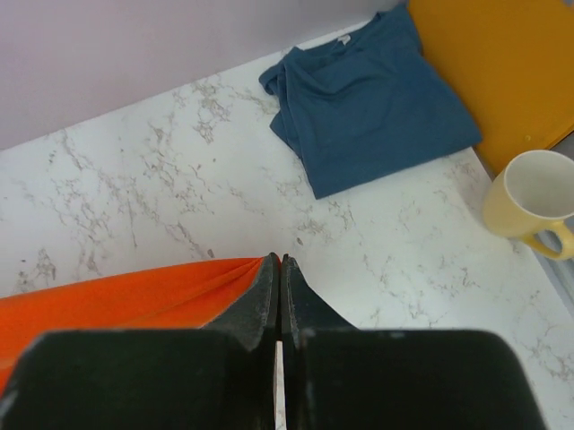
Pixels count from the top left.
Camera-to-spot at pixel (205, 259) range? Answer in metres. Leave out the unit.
0.503
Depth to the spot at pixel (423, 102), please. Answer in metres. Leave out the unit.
0.505
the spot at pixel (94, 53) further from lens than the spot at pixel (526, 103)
Yes
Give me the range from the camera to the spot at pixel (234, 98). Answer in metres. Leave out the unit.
0.594
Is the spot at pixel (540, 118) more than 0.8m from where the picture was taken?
No
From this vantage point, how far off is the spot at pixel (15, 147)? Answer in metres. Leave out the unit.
0.631
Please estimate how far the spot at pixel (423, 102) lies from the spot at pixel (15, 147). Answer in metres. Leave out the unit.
0.705
